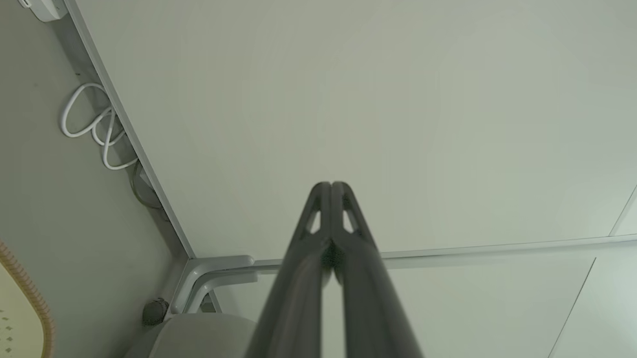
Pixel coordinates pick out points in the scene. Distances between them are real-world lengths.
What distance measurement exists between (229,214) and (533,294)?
0.960 metres

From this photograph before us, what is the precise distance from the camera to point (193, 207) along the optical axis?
2.682ft

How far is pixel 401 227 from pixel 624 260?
0.668 meters

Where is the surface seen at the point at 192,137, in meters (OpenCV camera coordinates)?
(-0.271, -0.090, 0.700)

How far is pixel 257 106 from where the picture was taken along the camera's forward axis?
2.136ft

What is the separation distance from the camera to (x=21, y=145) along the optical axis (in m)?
0.533

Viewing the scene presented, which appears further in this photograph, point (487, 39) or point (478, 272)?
point (478, 272)

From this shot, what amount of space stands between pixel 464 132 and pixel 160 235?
830 millimetres

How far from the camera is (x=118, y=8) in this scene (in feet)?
1.815

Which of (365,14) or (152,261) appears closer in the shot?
(365,14)

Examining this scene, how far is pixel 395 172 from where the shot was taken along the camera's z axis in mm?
732

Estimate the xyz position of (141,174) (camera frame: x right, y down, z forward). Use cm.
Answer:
(-44.2, -1.3, 81.9)

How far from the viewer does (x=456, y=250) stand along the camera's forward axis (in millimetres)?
874

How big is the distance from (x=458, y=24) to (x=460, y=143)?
24.9 cm

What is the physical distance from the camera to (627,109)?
0.606m

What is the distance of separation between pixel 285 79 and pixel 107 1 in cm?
32.8

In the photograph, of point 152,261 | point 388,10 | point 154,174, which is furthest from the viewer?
point 152,261

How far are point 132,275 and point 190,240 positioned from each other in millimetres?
158

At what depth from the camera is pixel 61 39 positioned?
61.5 centimetres

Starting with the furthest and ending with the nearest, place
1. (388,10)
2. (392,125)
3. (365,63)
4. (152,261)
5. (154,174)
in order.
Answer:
(152,261) > (154,174) > (392,125) > (365,63) > (388,10)

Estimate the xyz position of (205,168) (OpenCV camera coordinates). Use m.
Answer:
(-0.257, -0.023, 0.747)

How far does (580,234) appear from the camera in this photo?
81.7 centimetres

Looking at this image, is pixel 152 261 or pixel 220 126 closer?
pixel 220 126
